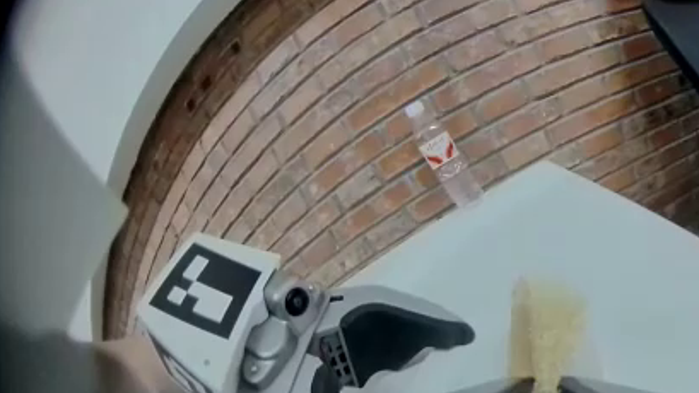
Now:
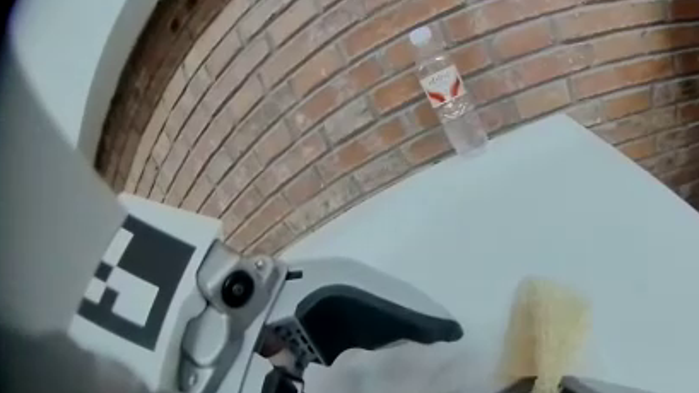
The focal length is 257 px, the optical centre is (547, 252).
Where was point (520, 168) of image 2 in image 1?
[512, 210]
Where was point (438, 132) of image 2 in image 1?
[438, 190]
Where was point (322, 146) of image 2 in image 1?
[335, 211]
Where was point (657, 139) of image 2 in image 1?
[633, 168]
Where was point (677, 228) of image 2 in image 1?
[642, 230]
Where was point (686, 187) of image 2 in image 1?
[670, 207]
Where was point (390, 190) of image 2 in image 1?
[400, 246]
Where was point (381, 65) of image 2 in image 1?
[383, 137]
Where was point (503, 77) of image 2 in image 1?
[489, 136]
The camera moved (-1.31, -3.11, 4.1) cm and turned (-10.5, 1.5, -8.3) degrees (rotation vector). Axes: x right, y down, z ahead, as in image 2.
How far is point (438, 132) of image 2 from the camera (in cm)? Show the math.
Same point in image 1: (438, 190)
Lens distortion: too large to triangulate
Depth ≈ 45.6 cm
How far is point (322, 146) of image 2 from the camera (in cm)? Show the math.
Same point in image 1: (335, 211)
Lens distortion: too large to triangulate
Depth ≈ 40.2 cm
